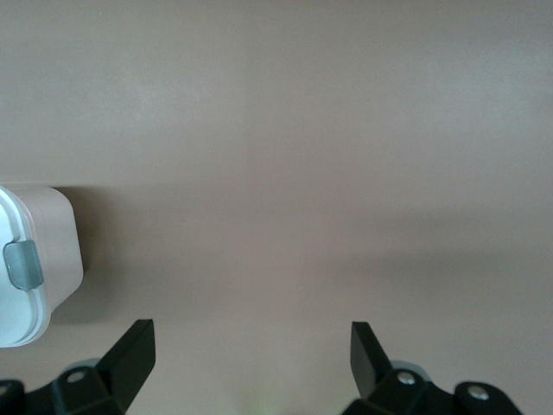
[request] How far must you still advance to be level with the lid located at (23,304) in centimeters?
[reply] about 27.5cm
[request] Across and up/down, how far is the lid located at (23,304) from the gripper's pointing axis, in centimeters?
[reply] left: 32.9cm; down: 10.1cm
